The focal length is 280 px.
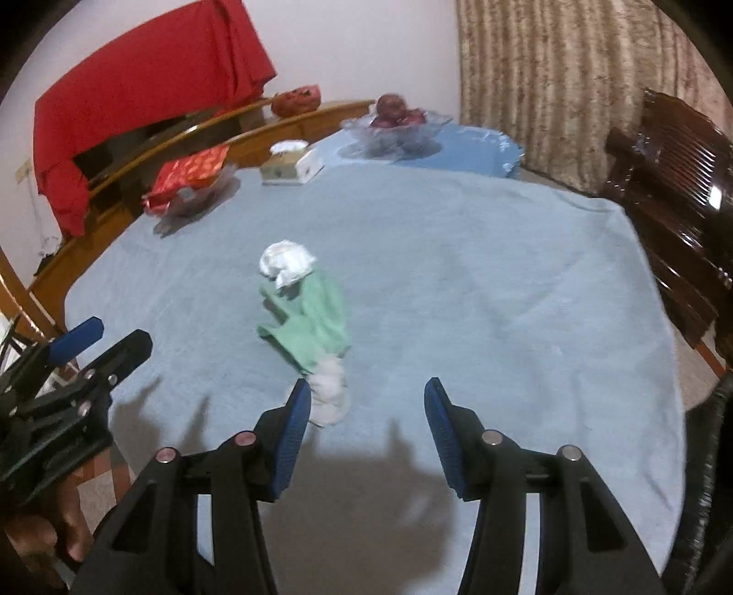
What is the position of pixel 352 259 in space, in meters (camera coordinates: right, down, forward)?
(-0.018, -0.061, 0.324)

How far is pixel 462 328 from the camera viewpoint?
0.774 feet

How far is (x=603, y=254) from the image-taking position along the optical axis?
0.269 meters

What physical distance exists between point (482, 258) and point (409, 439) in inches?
8.40

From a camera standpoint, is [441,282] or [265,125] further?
[265,125]

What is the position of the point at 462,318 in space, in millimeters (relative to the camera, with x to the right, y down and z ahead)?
(85, 6, 244)

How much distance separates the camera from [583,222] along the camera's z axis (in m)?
0.313

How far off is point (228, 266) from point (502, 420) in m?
0.376

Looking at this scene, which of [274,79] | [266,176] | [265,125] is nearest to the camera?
[266,176]

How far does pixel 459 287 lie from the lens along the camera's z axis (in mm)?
270

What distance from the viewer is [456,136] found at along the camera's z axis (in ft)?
2.277

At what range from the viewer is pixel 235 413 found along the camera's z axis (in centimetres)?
20.8

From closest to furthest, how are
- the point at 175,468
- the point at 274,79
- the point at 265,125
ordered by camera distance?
the point at 175,468
the point at 265,125
the point at 274,79

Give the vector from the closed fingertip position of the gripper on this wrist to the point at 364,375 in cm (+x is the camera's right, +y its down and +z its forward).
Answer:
(-0.4, 1.4, 9.1)

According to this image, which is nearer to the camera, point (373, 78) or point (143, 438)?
point (143, 438)

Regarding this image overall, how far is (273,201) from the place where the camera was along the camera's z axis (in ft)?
1.620

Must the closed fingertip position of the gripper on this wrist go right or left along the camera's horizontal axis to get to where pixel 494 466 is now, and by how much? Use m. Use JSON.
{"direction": "right", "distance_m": 0.034}

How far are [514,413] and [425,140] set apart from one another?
59.3 cm

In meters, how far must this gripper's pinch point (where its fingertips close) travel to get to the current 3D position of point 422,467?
0.084

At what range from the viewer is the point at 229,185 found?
63.4 cm

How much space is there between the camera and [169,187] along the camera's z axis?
43.4 cm

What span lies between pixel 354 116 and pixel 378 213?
1169 mm

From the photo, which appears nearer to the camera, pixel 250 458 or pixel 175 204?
pixel 250 458

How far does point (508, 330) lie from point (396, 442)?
13.7 centimetres

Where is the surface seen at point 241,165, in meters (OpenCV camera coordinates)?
(-0.565, -0.653, 1.044)

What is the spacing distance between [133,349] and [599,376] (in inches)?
13.17

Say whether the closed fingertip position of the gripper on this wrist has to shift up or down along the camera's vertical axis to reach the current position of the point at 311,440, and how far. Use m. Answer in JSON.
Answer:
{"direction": "down", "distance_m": 0.057}
